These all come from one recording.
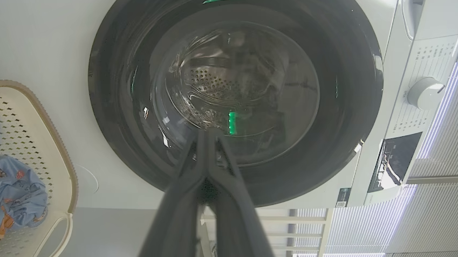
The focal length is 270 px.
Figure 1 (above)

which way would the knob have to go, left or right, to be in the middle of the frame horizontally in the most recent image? left
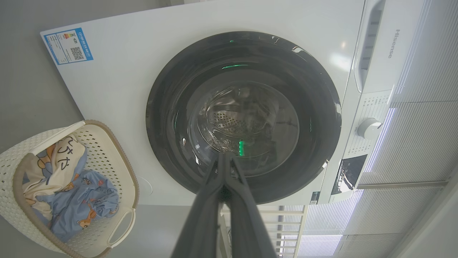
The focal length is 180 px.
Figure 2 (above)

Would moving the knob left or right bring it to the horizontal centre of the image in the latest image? left
